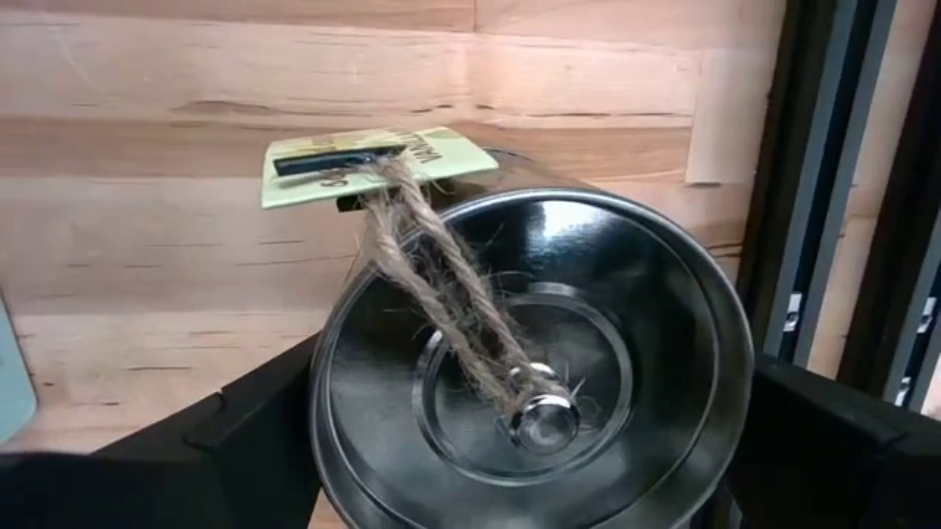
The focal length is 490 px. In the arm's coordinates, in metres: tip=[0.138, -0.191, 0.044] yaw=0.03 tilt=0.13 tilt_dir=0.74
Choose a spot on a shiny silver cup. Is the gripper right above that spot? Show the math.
Shiny silver cup: at (662, 375)
Going straight down, the gripper lands at: (515, 345)
Offset right in the picture ≈ 0.022 m
Offset up in the picture ≈ 0.004 m
Picture right, in the arm's axes = (cos(yaw), sin(yaw)) = (cos(0.03), sin(0.03)) = (1.000, 0.030)
Picture up, in the arm's axes = (-sin(yaw), cos(yaw)) = (-0.030, 1.000)
Move = offset right × picture right + offset up × picture up = 0.022 × (1.000, 0.030) + 0.004 × (-0.030, 1.000) = (0.022, 0.005) m
Target = tip + move = (0.138, -0.191) + (0.022, 0.005) = (0.160, -0.186) m
Distance to move = √(0.022² + 0.005²) = 0.023 m
Lined up (within 0.02 m)? 0.023 ≥ 0.02, so no
